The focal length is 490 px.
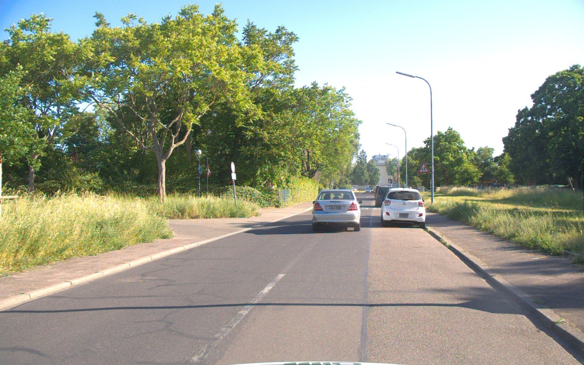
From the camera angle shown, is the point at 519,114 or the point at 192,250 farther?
the point at 519,114

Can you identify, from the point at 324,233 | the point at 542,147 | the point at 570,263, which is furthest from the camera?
the point at 542,147

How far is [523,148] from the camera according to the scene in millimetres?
66202

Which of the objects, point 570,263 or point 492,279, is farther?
point 570,263

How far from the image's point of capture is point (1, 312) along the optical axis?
658 centimetres

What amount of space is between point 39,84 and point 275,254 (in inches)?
866

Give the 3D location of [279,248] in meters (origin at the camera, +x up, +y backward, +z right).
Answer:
(-1.72, -12.79, -0.44)

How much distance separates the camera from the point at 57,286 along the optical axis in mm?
8125

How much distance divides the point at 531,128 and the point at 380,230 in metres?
54.1

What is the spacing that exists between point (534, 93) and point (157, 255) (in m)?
66.0

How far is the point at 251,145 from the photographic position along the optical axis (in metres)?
35.1

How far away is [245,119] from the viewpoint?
1206 inches

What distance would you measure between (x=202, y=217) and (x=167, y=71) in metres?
7.31

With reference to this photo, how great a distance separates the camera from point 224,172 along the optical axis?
1466 inches

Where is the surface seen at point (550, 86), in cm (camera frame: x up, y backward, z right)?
(1159, -6433, 3318)

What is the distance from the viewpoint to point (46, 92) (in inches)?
1199

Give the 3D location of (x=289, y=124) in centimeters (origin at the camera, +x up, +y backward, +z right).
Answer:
(373, -3473, -54)

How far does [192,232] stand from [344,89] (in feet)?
144

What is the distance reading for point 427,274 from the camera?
880 centimetres

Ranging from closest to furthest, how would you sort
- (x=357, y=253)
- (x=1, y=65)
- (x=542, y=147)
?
(x=357, y=253) < (x=1, y=65) < (x=542, y=147)

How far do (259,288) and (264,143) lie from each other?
25627mm

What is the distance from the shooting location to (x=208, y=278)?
8691 millimetres
